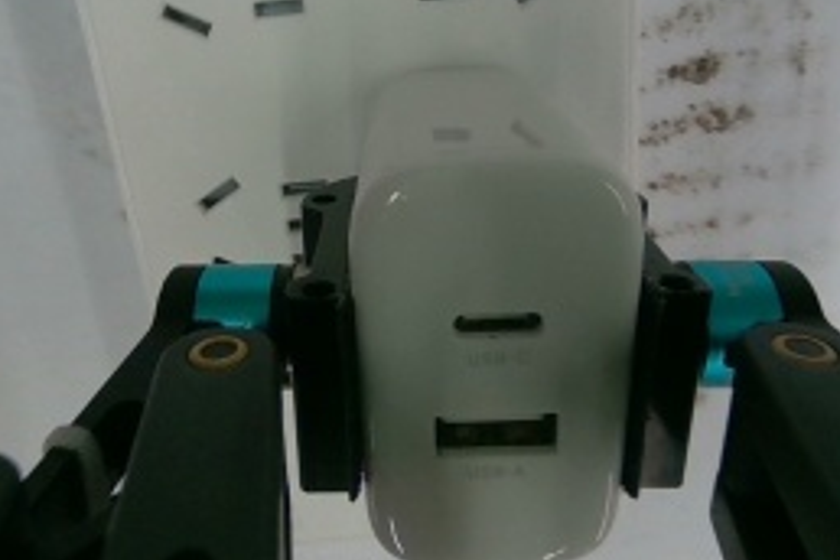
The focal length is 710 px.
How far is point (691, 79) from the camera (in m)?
0.142
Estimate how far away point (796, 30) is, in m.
0.139
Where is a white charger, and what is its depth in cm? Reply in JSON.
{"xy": [496, 219], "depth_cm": 7.2}
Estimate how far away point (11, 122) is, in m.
0.142
